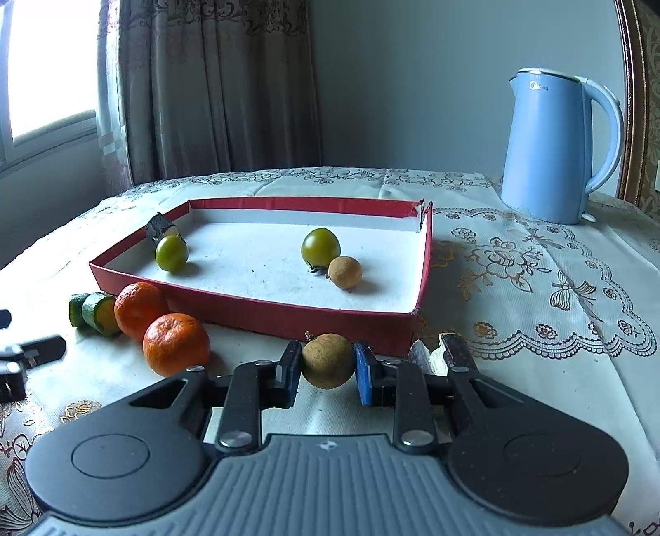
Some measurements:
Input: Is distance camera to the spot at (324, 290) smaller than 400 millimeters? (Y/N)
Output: Y
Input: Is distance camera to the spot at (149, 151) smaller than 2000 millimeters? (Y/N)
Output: Y
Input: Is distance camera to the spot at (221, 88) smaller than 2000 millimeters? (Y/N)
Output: Y
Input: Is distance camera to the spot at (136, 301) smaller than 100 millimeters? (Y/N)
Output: N
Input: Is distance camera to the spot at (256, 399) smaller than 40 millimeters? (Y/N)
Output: N
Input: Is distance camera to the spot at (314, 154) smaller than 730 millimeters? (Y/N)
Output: N
